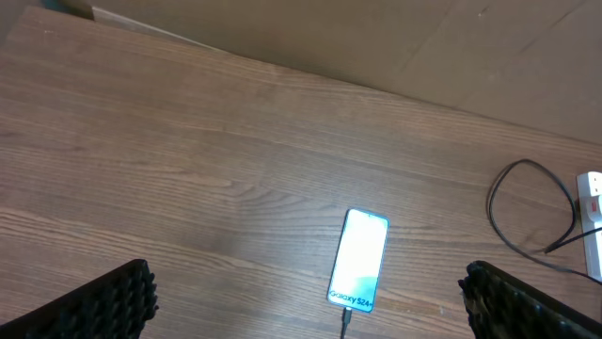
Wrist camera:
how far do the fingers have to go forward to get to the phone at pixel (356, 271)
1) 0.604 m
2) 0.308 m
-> 2
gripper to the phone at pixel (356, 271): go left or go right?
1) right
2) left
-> 1
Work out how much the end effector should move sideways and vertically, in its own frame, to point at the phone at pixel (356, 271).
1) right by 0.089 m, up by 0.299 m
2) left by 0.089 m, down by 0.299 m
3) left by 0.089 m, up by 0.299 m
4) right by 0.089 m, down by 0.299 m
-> 4
